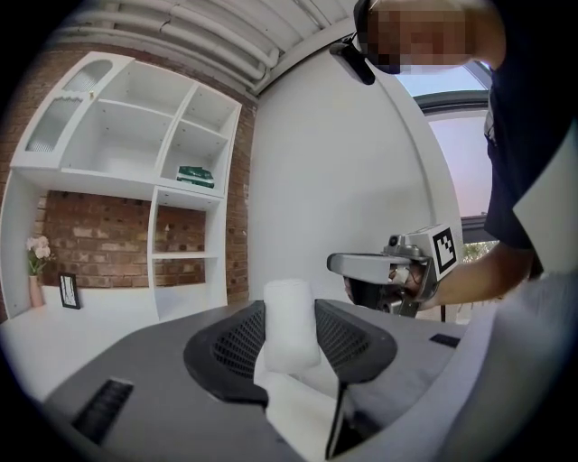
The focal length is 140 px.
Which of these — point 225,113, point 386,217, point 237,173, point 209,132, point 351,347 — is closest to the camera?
point 351,347

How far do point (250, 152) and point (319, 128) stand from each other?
687 mm

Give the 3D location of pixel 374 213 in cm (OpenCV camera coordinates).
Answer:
(33.1, -7.2, 48.3)

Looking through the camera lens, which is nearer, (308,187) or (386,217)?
(386,217)

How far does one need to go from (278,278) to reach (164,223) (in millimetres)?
728

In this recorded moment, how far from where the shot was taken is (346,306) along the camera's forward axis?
0.092 metres

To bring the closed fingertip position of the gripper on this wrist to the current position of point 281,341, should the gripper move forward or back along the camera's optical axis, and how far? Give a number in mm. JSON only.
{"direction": "back", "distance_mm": 19}

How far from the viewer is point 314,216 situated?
657 mm

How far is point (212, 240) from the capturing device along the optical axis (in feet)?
2.022

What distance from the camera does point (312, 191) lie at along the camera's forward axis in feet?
2.220

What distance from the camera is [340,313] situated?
0.081m

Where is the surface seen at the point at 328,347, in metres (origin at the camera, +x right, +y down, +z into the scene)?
(0.030, 0.091, 0.085)

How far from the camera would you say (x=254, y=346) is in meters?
0.084

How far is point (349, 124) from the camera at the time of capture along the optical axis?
1.818 feet

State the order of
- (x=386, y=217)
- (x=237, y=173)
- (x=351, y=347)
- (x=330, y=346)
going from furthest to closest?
(x=237, y=173) > (x=386, y=217) > (x=330, y=346) > (x=351, y=347)

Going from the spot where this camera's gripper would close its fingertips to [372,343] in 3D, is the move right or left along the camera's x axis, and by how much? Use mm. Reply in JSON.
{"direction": "right", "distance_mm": 30}

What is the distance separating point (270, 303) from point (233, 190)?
3.349ft

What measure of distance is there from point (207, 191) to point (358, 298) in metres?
0.633

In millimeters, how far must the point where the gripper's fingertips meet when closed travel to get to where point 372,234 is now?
489

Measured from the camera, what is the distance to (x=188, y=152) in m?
0.633

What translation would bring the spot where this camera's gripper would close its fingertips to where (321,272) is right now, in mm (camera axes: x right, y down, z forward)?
(141, 134, 499)

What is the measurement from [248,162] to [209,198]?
0.708 metres

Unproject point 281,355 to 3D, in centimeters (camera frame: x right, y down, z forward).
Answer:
(-0.7, 9.9, 8.7)

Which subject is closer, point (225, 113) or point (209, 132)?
point (209, 132)

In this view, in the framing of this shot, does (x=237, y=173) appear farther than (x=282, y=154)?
Yes

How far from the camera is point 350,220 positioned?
543 millimetres

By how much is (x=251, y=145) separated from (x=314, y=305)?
137.2cm
